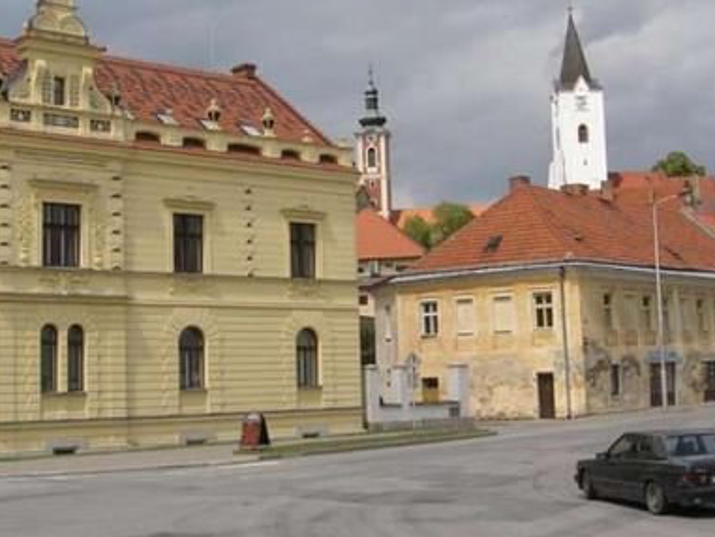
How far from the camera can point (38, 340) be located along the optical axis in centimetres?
3812

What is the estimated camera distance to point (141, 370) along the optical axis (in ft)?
135

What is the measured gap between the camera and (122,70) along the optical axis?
46376mm

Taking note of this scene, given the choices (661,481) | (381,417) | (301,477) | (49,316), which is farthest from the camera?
(381,417)

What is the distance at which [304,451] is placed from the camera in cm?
3639

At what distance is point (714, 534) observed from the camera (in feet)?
61.2

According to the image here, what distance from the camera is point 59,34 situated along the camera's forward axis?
39868mm

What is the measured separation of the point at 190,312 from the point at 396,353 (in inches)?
872

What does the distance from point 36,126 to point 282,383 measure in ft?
42.1

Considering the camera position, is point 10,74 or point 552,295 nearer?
point 10,74

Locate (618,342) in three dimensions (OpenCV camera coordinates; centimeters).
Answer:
(1175, 333, 5871)

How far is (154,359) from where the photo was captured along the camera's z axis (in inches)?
1635

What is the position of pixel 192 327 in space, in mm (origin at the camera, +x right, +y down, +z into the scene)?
(-5537, 1985, 42791)

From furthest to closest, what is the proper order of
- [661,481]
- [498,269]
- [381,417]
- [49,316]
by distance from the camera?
[498,269] > [381,417] > [49,316] > [661,481]

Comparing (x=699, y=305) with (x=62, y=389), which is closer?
(x=62, y=389)

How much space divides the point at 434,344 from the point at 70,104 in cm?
2619

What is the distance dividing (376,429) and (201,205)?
439 inches

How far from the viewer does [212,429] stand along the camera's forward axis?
42.9 meters

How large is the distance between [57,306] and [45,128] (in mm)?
5533

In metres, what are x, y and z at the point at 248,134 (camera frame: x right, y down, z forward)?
(-3.89, -4.80, 45.53)

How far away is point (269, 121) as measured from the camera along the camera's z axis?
46172 millimetres

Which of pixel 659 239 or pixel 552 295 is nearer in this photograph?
pixel 552 295

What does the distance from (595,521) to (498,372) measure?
125 feet
